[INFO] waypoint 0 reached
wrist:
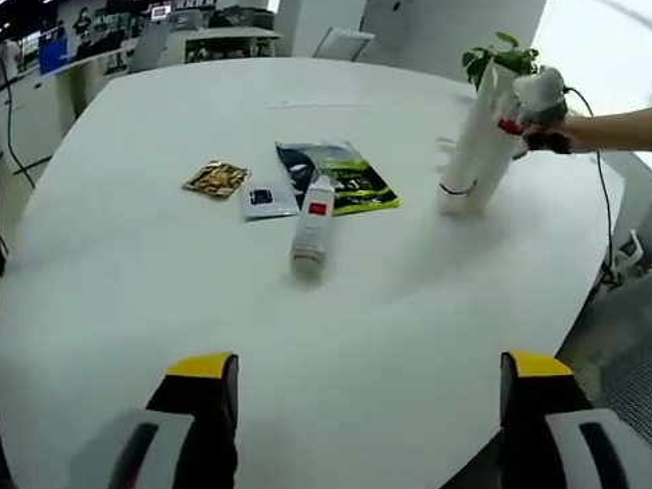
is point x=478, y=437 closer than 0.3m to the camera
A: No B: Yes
B
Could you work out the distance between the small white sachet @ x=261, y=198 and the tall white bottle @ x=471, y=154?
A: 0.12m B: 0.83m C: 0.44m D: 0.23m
D
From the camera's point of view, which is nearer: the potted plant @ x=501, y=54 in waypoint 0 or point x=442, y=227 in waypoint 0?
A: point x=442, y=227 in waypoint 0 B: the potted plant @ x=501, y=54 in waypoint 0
A
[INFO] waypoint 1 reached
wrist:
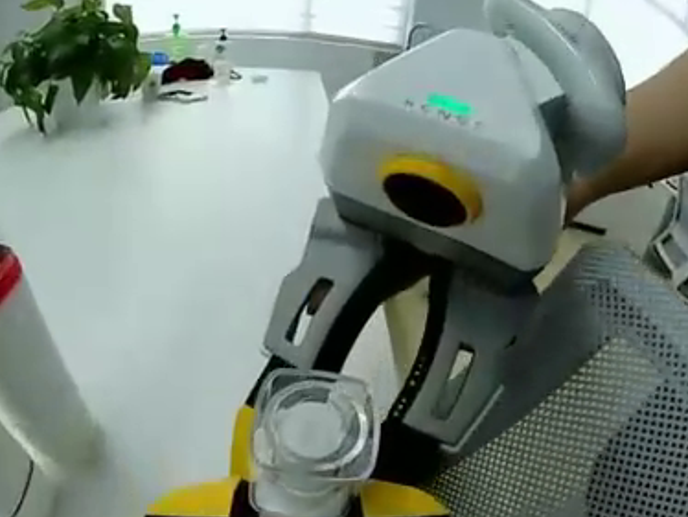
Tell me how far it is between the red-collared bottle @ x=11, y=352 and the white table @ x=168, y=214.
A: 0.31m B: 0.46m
A
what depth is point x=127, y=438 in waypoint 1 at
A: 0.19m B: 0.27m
A
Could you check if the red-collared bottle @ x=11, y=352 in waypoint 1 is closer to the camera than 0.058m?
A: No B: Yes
A
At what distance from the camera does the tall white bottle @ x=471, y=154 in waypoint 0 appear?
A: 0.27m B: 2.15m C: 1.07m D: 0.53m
A
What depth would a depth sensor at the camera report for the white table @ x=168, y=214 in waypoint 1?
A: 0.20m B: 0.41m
B
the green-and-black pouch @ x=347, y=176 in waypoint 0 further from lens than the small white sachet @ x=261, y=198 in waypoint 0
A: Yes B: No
A
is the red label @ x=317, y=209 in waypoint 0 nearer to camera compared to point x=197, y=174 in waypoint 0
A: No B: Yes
B
